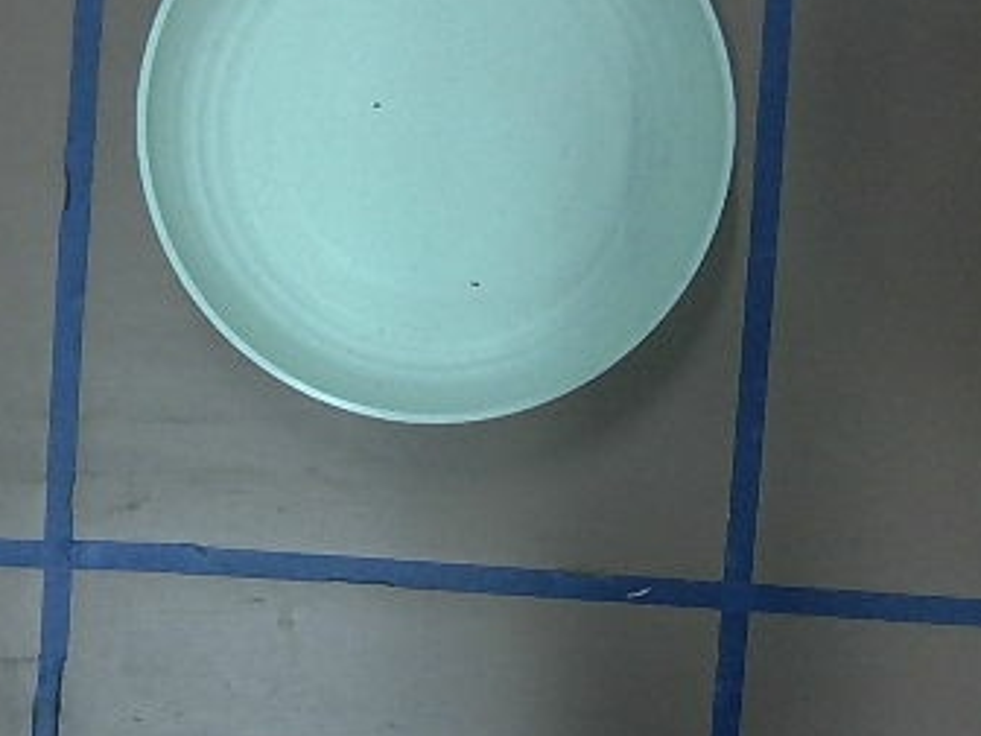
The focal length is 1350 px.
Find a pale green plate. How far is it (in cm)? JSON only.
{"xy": [436, 94], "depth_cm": 47.2}
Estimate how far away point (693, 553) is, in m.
0.480
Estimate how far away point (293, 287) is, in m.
0.471
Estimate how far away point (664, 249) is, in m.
0.461
